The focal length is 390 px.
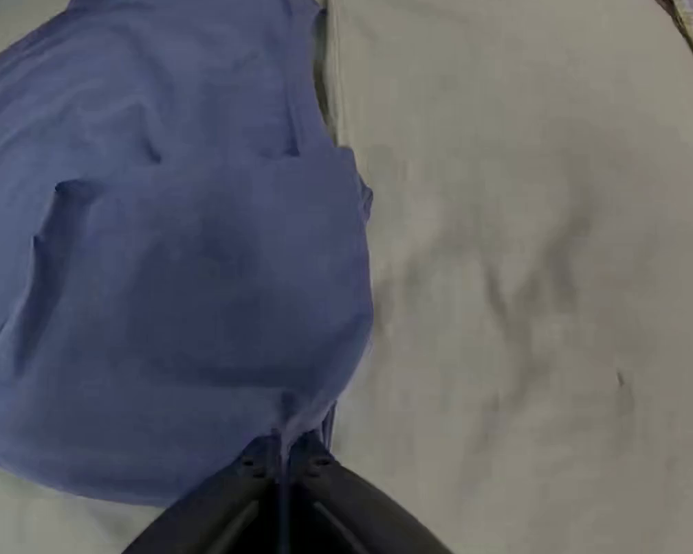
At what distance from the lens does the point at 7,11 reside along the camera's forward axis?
404mm

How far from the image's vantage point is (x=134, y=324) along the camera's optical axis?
0.159m

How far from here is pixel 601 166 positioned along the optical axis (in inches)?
7.46

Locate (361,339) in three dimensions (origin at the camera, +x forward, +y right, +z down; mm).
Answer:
(154, 6, 25)

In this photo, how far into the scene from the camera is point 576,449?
133 mm

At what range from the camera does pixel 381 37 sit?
0.236 meters

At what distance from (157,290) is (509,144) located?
19.5cm

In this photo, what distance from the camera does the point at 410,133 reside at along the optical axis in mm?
198

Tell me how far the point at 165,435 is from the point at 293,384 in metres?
0.058

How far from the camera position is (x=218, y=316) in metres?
0.159

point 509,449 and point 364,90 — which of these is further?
point 364,90

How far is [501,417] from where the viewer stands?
0.141 meters

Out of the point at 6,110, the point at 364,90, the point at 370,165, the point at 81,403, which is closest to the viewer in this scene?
the point at 81,403

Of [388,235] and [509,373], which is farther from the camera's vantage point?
[388,235]

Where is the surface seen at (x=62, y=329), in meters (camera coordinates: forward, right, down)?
(0.159, -0.141, 0.027)

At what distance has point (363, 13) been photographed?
250 mm

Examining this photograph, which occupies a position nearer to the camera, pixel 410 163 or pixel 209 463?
pixel 209 463

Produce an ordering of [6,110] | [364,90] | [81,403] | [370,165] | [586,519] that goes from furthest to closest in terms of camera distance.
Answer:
[6,110] > [364,90] > [370,165] > [81,403] > [586,519]

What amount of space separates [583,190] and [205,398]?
8.23 inches

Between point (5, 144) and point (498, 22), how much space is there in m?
0.407

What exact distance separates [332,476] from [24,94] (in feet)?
1.336

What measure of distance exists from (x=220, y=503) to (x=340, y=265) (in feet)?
0.361

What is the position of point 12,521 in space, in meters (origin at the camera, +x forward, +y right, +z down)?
(0.119, -0.162, 0.126)
